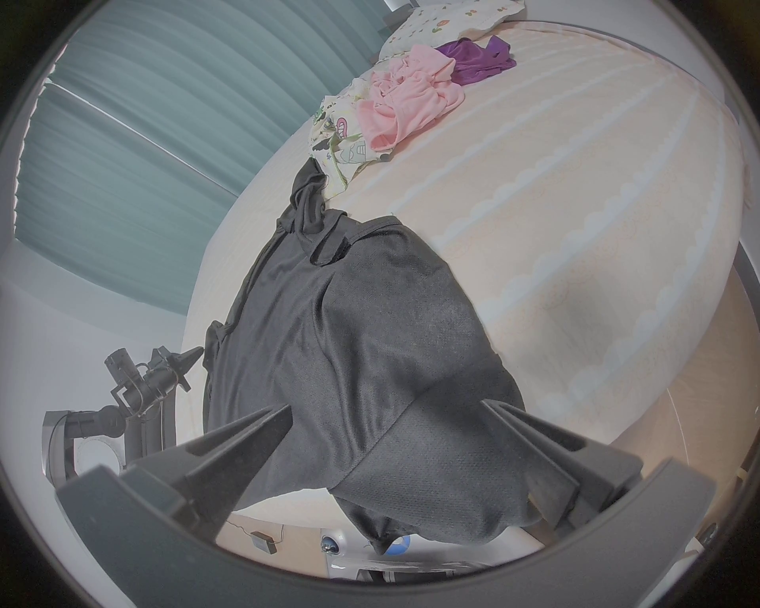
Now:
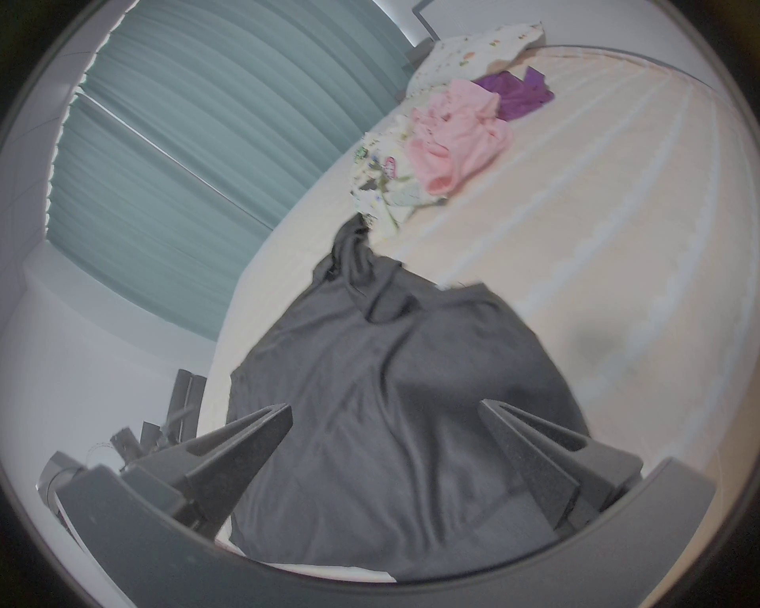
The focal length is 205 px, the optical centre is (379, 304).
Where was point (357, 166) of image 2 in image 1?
[315, 127]
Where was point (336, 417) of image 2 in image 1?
[284, 349]
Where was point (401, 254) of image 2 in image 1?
[346, 206]
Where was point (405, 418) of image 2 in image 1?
[332, 337]
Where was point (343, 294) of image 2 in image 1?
[295, 243]
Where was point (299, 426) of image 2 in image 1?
[256, 365]
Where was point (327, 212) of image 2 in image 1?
[290, 173]
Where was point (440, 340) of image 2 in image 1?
[362, 269]
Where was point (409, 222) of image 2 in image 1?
[356, 177]
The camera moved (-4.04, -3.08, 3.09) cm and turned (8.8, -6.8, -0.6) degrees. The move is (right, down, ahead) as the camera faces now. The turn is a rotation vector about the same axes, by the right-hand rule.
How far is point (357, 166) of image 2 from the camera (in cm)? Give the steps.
Match in image 1: (315, 127)
Lens distortion: too large to triangulate
Depth: about 37.6 cm
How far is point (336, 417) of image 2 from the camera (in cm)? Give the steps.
Match in image 1: (284, 349)
Lens distortion: too large to triangulate
Depth: about 19.7 cm
